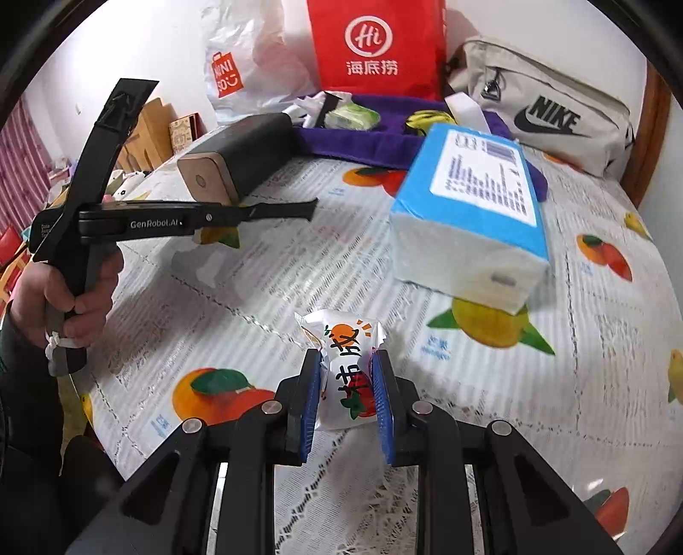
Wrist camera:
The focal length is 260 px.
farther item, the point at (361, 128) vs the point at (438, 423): point at (361, 128)
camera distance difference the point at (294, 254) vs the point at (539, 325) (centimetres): 5.4
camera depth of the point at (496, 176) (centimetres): 13.9
